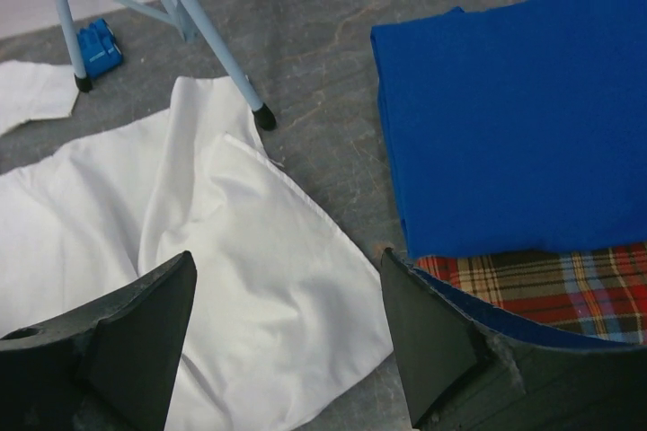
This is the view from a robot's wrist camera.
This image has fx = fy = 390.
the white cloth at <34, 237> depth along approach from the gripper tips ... 18.1 cm.
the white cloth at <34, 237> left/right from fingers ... Left: 29.5 cm.
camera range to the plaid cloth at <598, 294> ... 25.3 cm.
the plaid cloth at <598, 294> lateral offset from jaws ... Right: 20.4 cm.
